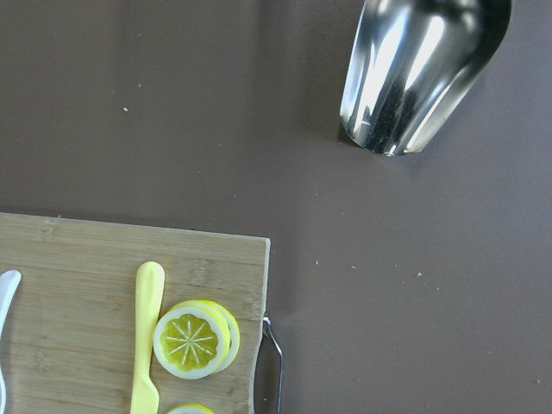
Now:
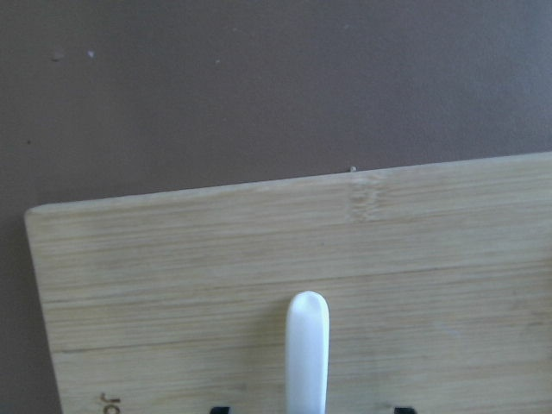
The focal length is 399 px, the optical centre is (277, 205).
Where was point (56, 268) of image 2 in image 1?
out of view
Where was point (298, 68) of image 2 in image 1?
[41, 162]
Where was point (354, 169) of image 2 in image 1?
[58, 216]
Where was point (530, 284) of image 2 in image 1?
[115, 288]
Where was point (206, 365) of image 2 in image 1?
out of view
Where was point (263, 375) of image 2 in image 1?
out of view
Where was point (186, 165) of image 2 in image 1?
out of view
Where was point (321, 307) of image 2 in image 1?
[14, 277]
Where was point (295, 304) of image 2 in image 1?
[4, 274]
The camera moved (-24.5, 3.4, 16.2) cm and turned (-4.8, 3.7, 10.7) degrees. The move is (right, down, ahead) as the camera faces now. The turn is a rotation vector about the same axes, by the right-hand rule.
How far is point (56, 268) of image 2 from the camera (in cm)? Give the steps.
In image 1: out of view, so can't triangulate
Estimated depth ≈ 17.1 cm
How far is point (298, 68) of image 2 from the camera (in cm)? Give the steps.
In image 1: (41, 162)
Lens distortion: small
Corrected for the turn = (41, 162) rotated by (4.8, -3.7, -10.7) degrees = (-5, 175)
Shift in x = -5 − 298 = -303 px
Pixels from centre = -5 − 277 = -282 px
Depth = (focal length × move right − pixels from centre × move ahead) ÷ shift = (399 × (-24.5) − (-282) × 16.2) ÷ (-303) = (-9775.5 − (-4568.4)) ÷ (-303) = -5207.1 ÷ (-303) = 17.2 cm
